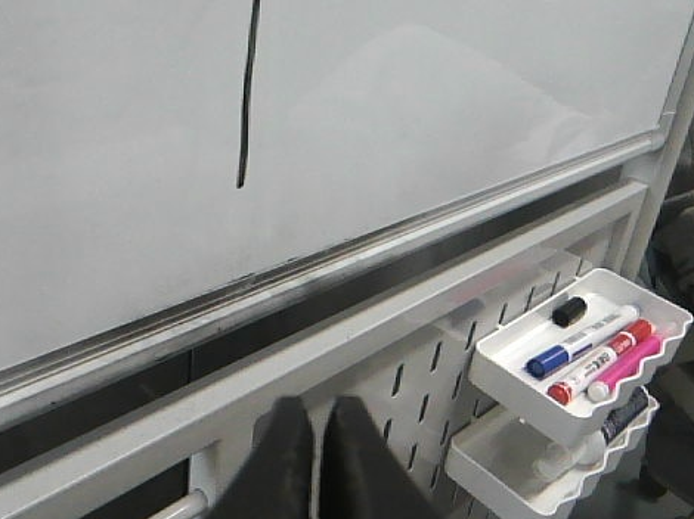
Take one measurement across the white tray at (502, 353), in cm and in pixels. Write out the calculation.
Physical span ≈ 9.4 cm
Edge pixels: (539, 305), (628, 398)
Span in the image = sqrt((628 - 539)^2 + (398 - 305)^2) = 129 px
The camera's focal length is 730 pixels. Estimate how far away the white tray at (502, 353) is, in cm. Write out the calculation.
Distance = focal length * physical span / span in the image = 730 * 9.4 / 129 = 53.2 cm
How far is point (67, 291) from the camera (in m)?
0.225
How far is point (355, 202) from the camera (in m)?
0.315
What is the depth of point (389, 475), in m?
0.088
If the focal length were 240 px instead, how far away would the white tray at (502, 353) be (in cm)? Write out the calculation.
Distance = focal length * physical span / span in the image = 240 * 9.4 / 129 = 17.5 cm
